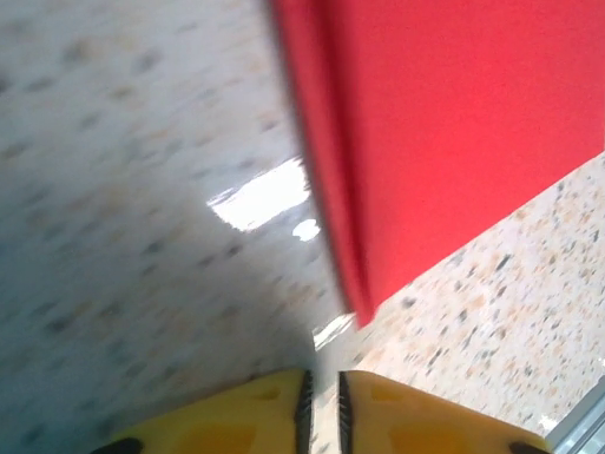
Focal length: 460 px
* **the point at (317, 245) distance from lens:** 3.3 in
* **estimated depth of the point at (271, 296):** 3.2 in
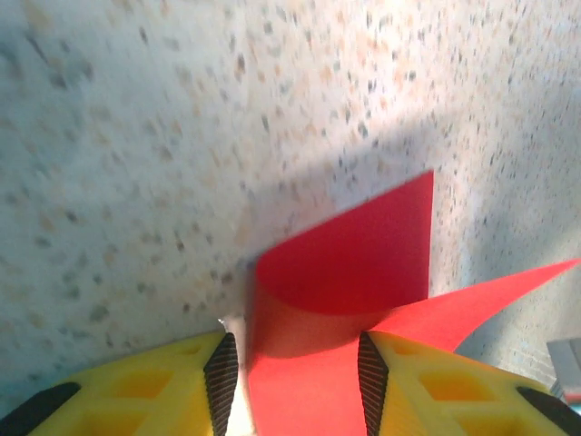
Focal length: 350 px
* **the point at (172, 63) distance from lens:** 2.7 in
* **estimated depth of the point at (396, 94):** 4.4 in
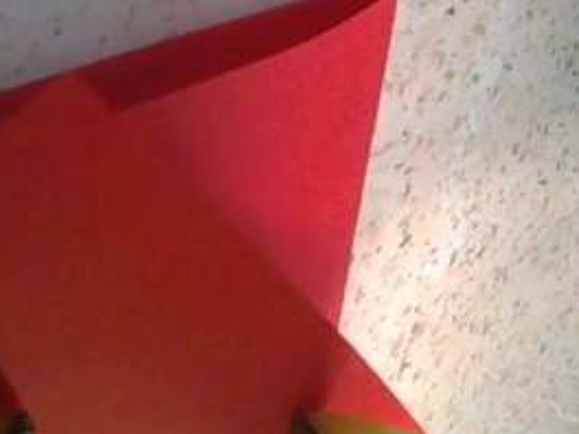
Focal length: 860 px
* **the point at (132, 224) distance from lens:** 3.3 in
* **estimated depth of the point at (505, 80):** 6.6 in
